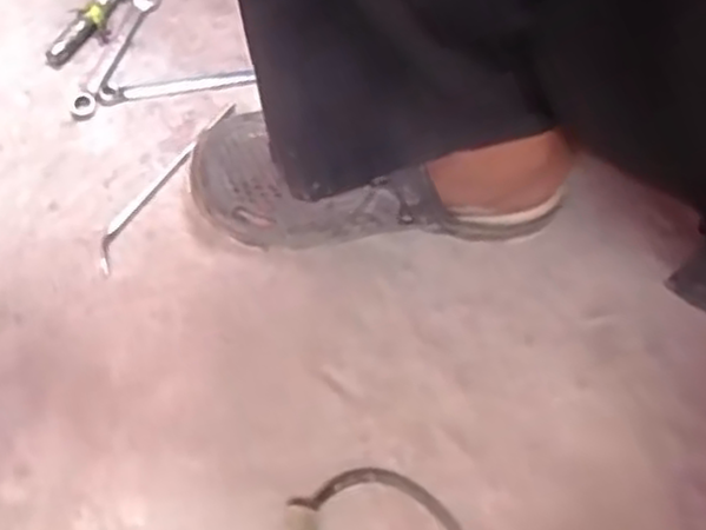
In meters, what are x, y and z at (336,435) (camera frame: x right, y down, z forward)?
(-0.014, 0.106, 0.577)

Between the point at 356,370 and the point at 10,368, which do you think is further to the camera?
the point at 356,370

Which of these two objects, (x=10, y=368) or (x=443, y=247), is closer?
(x=10, y=368)

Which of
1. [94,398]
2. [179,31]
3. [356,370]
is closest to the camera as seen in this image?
[94,398]

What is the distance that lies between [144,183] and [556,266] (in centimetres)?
30.1

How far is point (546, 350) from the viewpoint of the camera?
2.093 feet

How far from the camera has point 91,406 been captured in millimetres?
541

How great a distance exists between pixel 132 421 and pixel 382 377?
0.549ft

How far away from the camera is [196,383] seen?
0.567 meters

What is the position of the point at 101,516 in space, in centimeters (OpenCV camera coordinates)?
(-15.1, 15.0, 51.9)

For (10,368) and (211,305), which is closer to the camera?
(10,368)

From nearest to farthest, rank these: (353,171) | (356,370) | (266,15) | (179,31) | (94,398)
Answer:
(266,15)
(353,171)
(94,398)
(356,370)
(179,31)

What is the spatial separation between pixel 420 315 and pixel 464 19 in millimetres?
315

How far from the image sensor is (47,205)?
1.912ft

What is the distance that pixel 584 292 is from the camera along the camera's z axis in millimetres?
663

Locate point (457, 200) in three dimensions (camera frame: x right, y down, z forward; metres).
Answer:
(0.066, -0.045, 0.592)

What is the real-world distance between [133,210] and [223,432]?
16.5cm

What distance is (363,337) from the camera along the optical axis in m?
0.607

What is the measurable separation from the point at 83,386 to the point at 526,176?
0.315m

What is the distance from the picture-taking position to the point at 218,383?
0.571 meters

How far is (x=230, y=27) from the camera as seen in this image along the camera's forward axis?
68.9cm

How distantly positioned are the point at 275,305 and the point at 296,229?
5.5 cm

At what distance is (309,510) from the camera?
1.760ft
